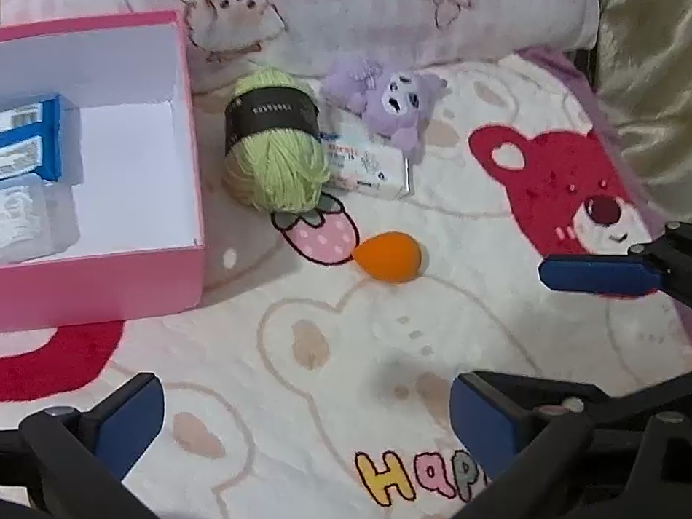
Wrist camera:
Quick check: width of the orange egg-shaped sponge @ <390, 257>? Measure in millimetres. 38 millimetres
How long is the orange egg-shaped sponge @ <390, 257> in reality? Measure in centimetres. 5.4 centimetres
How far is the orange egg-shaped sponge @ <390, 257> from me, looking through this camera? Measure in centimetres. 41.1 centimetres
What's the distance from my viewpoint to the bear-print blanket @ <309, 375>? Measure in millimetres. 384 millimetres
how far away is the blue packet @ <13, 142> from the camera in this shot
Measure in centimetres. 39.3 centimetres
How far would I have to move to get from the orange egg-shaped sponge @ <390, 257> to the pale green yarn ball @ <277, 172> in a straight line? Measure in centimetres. 10.6 centimetres
